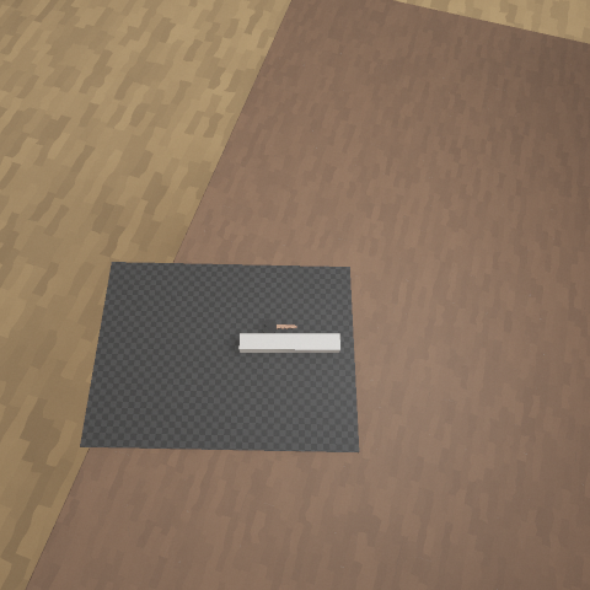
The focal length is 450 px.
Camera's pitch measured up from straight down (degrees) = 22
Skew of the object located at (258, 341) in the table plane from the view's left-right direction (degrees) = 1
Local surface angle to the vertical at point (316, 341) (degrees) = 90
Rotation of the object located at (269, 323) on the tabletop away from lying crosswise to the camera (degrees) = 0
